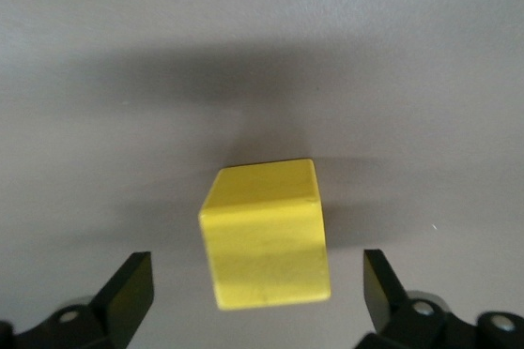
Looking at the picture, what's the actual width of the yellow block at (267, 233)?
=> 0.05 m
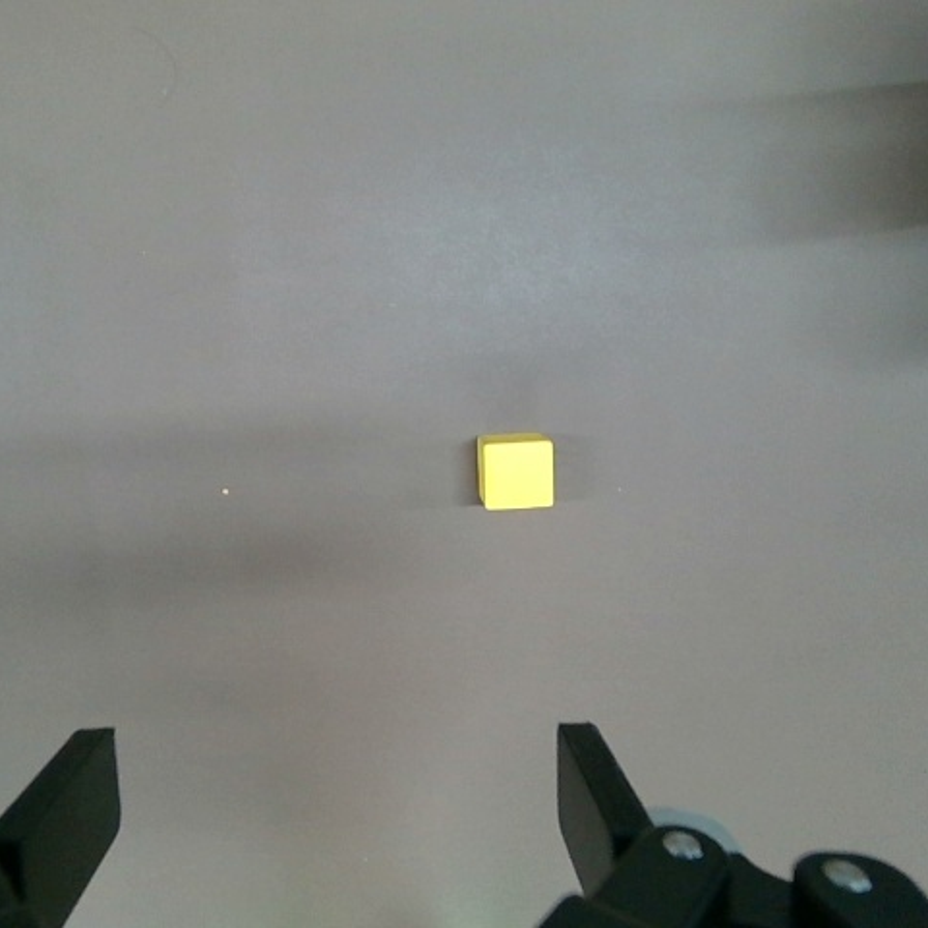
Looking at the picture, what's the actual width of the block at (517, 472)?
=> 0.06 m
